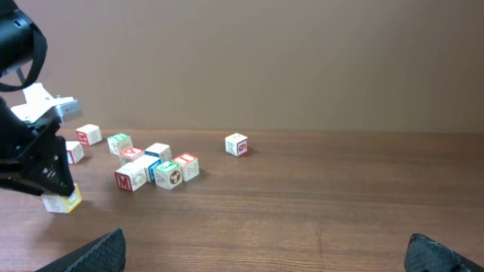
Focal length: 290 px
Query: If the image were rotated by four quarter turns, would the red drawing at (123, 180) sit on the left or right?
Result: left
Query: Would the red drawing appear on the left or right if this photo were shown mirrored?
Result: right
